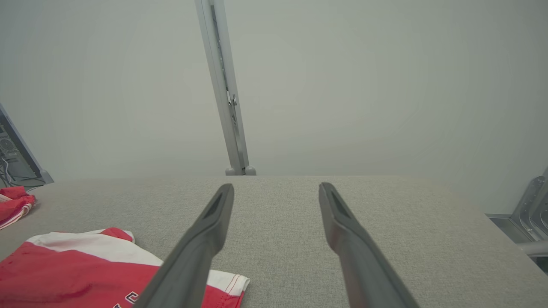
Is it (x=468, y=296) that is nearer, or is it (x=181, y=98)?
(x=468, y=296)

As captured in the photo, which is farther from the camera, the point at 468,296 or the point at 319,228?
the point at 319,228

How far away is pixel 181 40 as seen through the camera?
23.72 inches

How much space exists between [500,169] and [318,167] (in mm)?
562

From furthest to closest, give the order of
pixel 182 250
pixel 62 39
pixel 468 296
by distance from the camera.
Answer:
pixel 62 39 → pixel 468 296 → pixel 182 250

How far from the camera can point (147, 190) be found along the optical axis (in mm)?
459

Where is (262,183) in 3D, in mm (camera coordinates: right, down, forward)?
(-24, 25, 455)

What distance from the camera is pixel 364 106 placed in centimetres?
62.2

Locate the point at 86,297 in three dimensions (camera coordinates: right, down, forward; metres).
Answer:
(-0.185, 0.124, 0.202)

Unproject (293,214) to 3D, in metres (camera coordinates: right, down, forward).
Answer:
(0.032, 0.071, 0.346)

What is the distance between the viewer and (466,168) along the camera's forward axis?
2.137ft

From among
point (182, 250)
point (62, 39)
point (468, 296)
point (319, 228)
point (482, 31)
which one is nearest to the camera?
point (182, 250)

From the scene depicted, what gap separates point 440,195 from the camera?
377 millimetres

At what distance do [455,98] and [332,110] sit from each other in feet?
1.080

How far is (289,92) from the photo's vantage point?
63.9 centimetres

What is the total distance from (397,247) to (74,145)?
3.846 feet

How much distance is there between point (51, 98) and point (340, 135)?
1066 millimetres

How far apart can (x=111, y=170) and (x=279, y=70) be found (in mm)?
819

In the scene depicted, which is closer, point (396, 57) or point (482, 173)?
point (396, 57)

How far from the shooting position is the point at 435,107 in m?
0.587

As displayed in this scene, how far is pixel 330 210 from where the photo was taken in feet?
0.287

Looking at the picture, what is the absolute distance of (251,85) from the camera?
64.8cm

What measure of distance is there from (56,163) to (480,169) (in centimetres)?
166.8
